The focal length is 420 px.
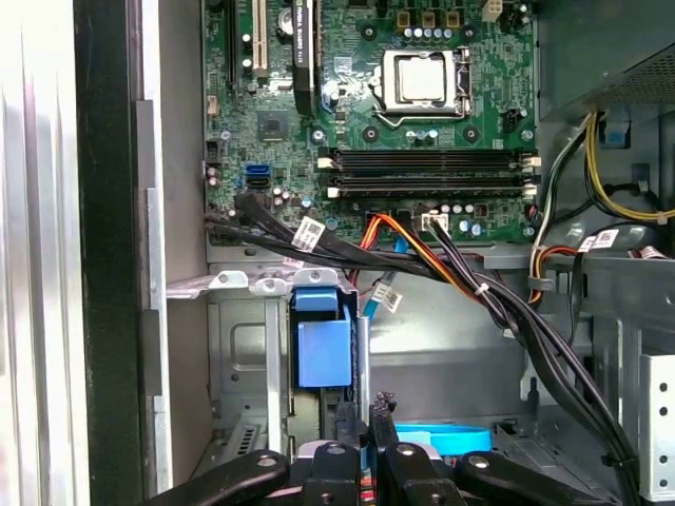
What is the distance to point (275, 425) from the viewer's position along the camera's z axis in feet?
0.55

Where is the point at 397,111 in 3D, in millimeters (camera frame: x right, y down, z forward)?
(43, -107, 303)

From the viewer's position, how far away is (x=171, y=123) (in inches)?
9.23

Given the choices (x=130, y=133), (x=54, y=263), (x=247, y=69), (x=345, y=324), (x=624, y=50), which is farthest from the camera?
(x=54, y=263)

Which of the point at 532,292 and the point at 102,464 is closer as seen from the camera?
the point at 102,464

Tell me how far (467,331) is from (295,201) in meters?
0.17

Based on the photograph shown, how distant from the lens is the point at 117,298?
0.14 metres

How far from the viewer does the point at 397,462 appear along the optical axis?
10.5cm

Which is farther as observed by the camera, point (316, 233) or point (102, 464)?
point (316, 233)

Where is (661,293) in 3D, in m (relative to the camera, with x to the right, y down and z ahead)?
(0.158, 0.018, 0.202)

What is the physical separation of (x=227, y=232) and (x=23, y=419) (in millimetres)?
230

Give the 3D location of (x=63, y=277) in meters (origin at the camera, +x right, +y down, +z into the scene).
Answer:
(-0.208, 0.015, 0.314)

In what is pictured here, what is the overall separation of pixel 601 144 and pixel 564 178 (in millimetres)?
43

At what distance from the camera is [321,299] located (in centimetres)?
16.3

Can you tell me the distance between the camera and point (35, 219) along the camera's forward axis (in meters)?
0.31

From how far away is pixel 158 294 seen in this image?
0.500 ft

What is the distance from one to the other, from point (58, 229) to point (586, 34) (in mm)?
395

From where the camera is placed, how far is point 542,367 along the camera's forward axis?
8.57 inches

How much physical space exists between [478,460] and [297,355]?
79 millimetres

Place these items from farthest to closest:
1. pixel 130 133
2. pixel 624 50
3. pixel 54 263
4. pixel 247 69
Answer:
pixel 54 263 > pixel 247 69 > pixel 624 50 > pixel 130 133

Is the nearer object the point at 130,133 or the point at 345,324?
the point at 130,133

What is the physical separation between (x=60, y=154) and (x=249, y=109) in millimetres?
149

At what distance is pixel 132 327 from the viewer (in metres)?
0.14
